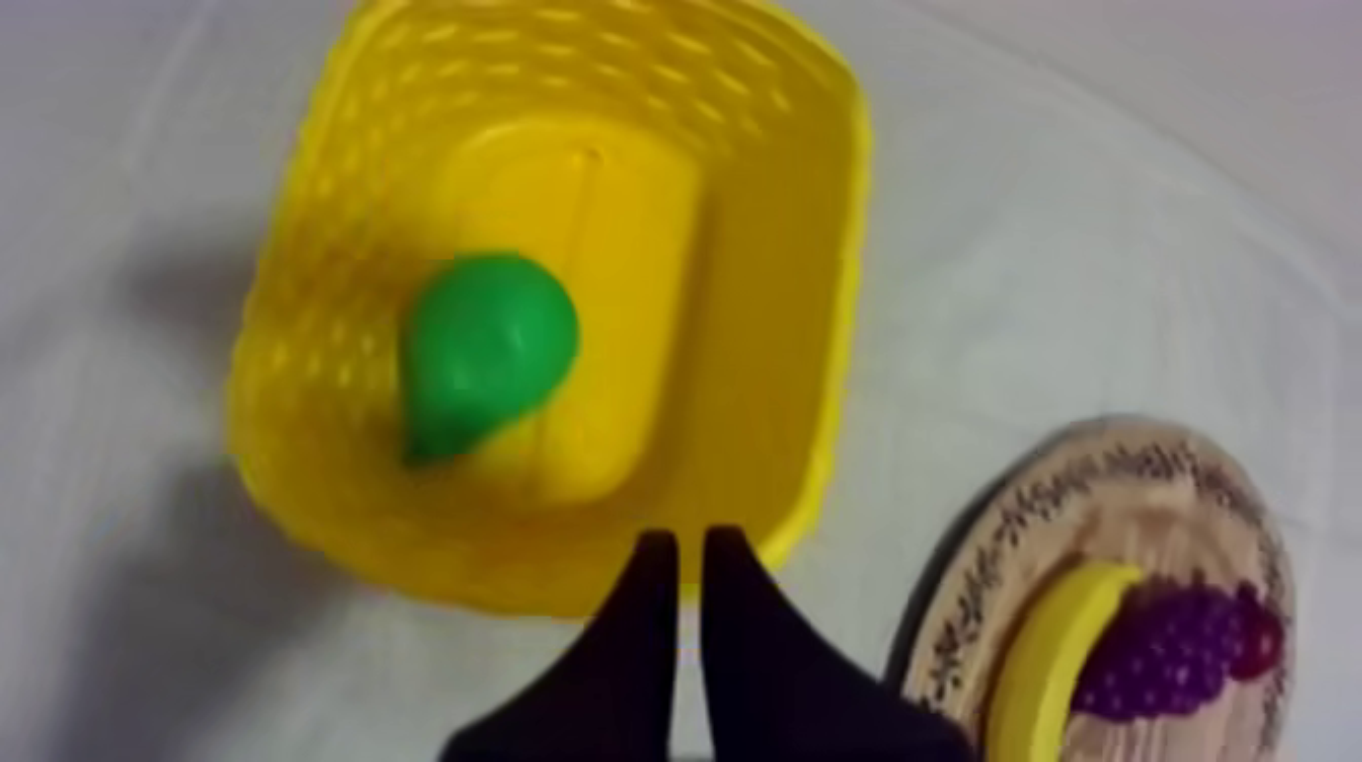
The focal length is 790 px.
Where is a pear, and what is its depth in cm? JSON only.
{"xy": [483, 349], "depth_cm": 28.1}
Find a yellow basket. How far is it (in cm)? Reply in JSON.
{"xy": [827, 284], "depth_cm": 26.4}
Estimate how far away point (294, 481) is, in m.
0.23
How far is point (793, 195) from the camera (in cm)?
30.0
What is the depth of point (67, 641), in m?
0.28
